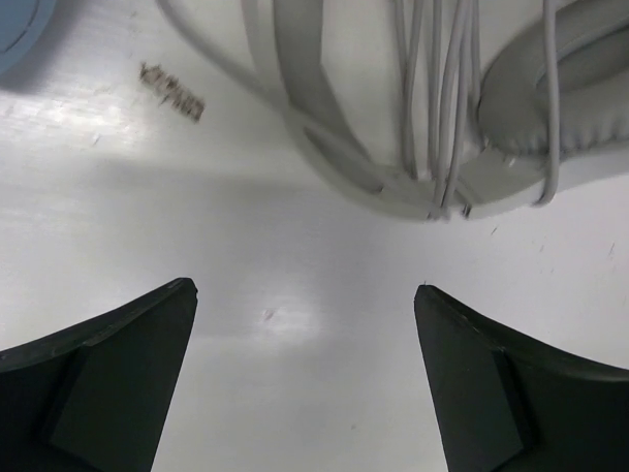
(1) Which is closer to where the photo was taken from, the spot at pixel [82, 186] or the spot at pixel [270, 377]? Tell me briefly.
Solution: Should be the spot at pixel [82, 186].
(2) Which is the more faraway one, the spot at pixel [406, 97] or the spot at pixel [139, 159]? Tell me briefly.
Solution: The spot at pixel [406, 97] is the farther one.
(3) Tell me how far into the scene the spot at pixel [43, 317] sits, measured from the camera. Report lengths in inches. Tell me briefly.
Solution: It's about 7.5 inches away.
